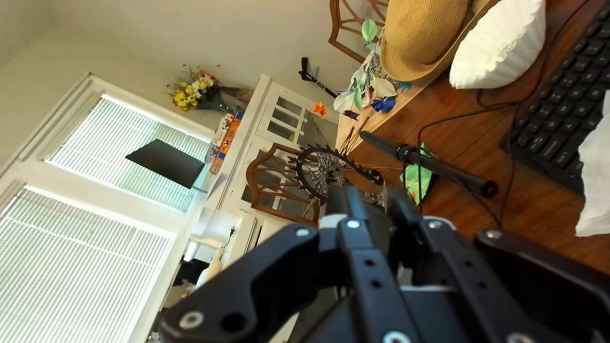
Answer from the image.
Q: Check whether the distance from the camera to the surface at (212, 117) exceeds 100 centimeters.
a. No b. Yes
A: b
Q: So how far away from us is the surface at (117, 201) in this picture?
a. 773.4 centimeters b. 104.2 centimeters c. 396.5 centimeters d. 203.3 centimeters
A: d
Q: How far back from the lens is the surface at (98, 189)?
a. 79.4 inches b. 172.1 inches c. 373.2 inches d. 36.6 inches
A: a
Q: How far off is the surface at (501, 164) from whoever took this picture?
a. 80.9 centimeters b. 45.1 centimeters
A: b
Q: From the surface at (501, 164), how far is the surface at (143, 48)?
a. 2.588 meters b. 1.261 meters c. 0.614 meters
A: a
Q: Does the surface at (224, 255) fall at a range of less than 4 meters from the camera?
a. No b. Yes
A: b
